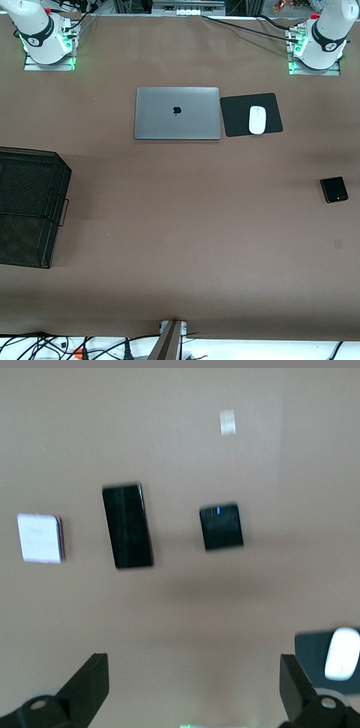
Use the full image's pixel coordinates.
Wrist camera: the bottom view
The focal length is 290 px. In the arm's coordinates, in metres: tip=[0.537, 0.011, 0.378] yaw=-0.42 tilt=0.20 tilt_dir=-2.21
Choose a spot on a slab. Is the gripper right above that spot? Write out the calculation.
Slab: at (128, 525)
Spot straight below the gripper: (215, 527)
Gap right in the picture ≈ -0.159 m
Gap up in the picture ≈ 0.006 m
Picture right, in the arm's axes = (cos(yaw), sin(yaw)) = (cos(-0.42), sin(-0.42)) = (0.913, -0.408)
Picture up, in the arm's axes = (-sin(yaw), cos(yaw)) = (0.408, 0.913)
Move = gap right × picture right + gap up × picture up = -0.159 × (0.913, -0.408) + 0.006 × (0.408, 0.913) = (-0.143, 0.070) m
Target = tip + move = (0.537, 0.011) + (-0.143, 0.070) = (0.394, 0.081) m
Length of the move = √((-0.143)² + 0.070²) = 0.159 m
Lined up (within 0.02 m)? 0.159 ≥ 0.02, so no
